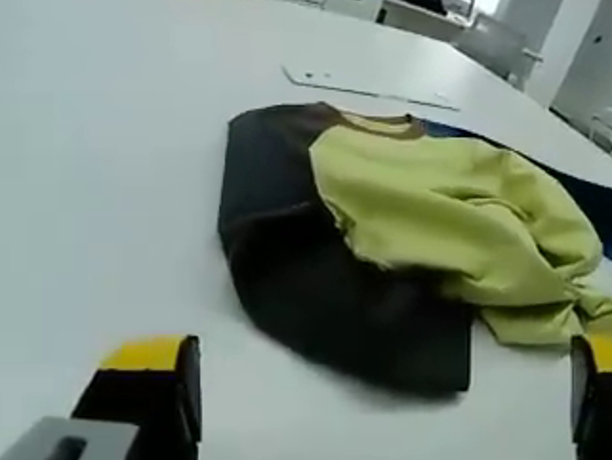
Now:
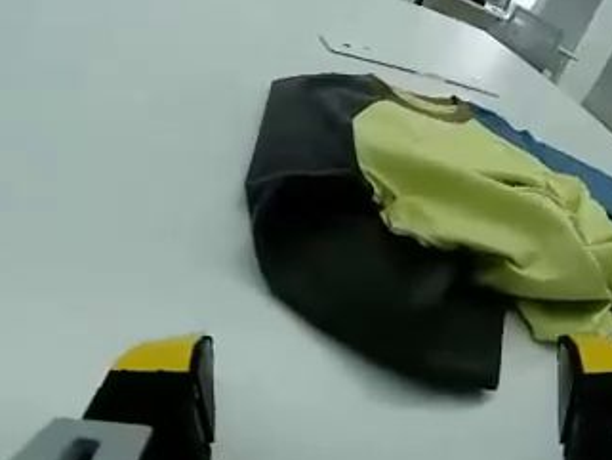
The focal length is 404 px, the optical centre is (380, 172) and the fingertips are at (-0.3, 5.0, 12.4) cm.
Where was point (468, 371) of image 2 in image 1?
[438, 376]
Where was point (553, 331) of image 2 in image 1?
[516, 334]
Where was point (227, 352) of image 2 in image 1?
[213, 375]
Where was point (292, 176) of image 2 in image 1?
[262, 218]
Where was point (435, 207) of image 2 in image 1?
[393, 228]
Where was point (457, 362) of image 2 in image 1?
[428, 369]
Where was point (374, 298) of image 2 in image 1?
[344, 319]
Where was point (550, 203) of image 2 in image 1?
[504, 212]
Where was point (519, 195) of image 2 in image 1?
[472, 209]
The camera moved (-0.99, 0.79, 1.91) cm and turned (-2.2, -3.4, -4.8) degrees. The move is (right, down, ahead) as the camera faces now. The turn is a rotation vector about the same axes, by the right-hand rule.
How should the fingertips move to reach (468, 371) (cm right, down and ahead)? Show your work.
In image 1: (438, 376)
Lens distortion: too large to triangulate
Depth by eye ≈ 16.7 cm
Right of the camera ≈ 4.0 cm
Down from the camera ≈ 9.2 cm
From the fingertips = (right, down, depth) - fingertips = (4.0, 9.2, 16.7) - (-0.3, 5.0, 12.4) = (4.3, 4.2, 4.3) cm
Would the fingertips close on that exact spot? no
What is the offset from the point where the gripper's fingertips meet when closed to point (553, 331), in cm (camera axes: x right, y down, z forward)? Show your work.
In image 1: (516, 334)
Lens distortion: too large to triangulate
Depth by eye ≈ 21.0 cm
Right of the camera ≈ 10.3 cm
Down from the camera ≈ 9.4 cm
From the fingertips = (right, down, depth) - fingertips = (10.3, 9.4, 21.0) - (-0.3, 5.0, 12.4) = (10.6, 4.4, 8.6) cm
Would the fingertips close on that exact spot? no
